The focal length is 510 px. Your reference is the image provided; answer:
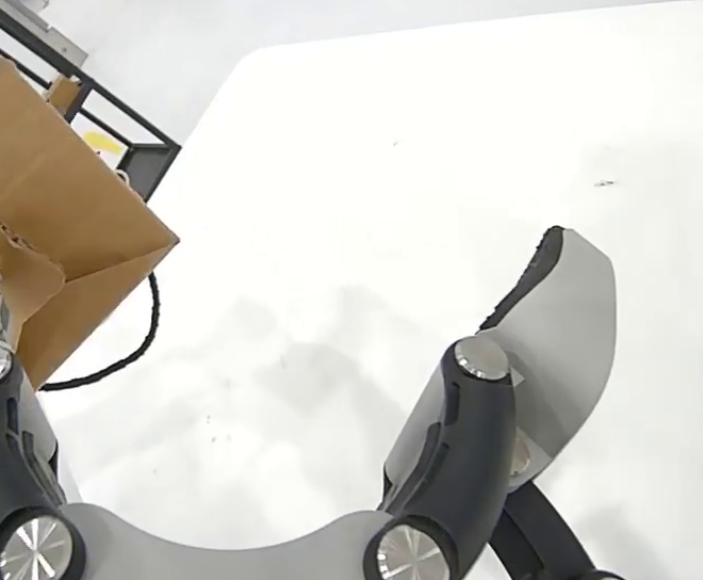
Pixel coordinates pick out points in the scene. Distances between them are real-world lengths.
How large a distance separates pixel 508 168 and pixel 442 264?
0.09 metres

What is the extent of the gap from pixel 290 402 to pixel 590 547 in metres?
0.22

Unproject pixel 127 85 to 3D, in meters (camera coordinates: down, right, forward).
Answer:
(-1.272, -1.448, 2.899)

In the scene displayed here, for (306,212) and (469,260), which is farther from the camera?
(306,212)

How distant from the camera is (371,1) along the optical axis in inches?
69.24

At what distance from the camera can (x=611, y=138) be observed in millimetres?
360

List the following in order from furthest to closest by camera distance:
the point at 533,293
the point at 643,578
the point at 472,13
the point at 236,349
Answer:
1. the point at 472,13
2. the point at 236,349
3. the point at 643,578
4. the point at 533,293

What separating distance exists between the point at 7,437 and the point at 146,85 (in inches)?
126.27

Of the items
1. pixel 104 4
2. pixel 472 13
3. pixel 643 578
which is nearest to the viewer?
pixel 643 578

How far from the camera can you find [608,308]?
0.10 metres

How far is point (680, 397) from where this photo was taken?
0.952 ft

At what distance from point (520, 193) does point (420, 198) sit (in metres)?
0.08

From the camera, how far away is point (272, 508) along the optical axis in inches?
15.78

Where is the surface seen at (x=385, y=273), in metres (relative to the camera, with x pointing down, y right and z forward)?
(-0.012, 0.019, 0.426)

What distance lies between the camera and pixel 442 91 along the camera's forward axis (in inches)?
18.38

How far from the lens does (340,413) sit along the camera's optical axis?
398 millimetres

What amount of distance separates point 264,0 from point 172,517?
2504 mm

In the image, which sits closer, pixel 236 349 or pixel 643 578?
pixel 643 578

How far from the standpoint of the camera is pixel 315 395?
1.371 feet

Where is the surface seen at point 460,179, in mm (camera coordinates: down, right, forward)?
(-85, 80, 418)

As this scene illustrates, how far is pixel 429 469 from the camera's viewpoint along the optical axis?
7.7 centimetres

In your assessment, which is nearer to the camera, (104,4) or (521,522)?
(521,522)

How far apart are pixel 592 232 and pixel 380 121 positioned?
235 mm
